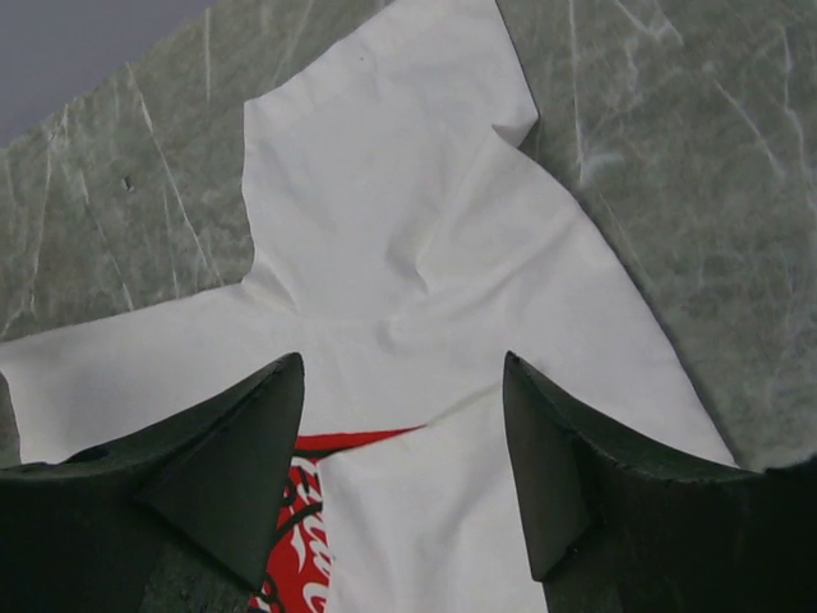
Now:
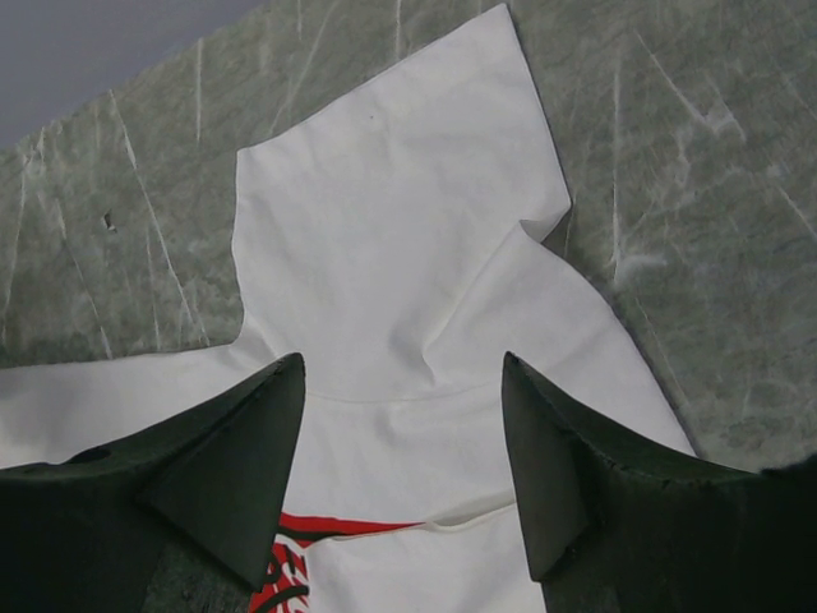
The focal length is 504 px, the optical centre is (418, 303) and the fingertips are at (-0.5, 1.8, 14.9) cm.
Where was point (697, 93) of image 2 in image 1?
[639, 8]
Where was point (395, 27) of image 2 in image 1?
out of view
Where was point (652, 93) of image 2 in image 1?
[602, 12]
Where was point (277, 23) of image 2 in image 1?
out of view
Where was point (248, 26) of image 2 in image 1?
out of view
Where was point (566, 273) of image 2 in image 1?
[536, 174]
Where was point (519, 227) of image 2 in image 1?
[493, 134]
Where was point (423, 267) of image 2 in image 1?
[412, 187]
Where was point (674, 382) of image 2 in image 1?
[638, 265]
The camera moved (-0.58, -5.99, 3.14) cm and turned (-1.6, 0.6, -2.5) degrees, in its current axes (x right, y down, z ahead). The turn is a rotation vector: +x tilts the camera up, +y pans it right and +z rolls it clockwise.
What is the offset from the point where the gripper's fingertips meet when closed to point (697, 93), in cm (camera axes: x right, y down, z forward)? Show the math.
In image 1: (639, 8)
Lens distortion: small
Without the rotation = (639, 8) rotated by (1.6, -0.6, 2.5) degrees = (649, 0)
Parallax in y = 0 - 93 = -93 px
Pixels from centre = 0 - 303 = -303 px
Depth = (focal length · move down - pixels from centre · move ahead) / parallax = (504 · (-5.99) - (-303) · 3.14) / (-93) = (-3018.96 - (-951.42)) / (-93) = -2067.54 / (-93) = 22.2 cm
Right of the camera ≈ 12.4 cm
Down from the camera ≈ -9.4 cm
From the fingertips = (right, down, depth) - fingertips = (12.4, -9.4, 22.2) - (-0.5, 1.8, 14.9) = (12.9, -11.2, 7.3) cm
Between the fingers? no
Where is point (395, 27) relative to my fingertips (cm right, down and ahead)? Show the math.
In image 1: out of view, so can't triangulate
Depth ≈ 26.8 cm
Right of the camera = (x - centre x) · depth / focal length = (395 - 418) · 26.8 / 504 = -1.2 cm
Down from the camera = (y - centre y) · depth / focal length = (27 - 303) · 26.8 / 504 = -14.7 cm
From the fingertips = (right, down, depth) - fingertips = (-1.2, -14.7, 26.8) - (-0.5, 1.8, 14.9) = (-0.7, -16.5, 11.9) cm
Between the fingers? no
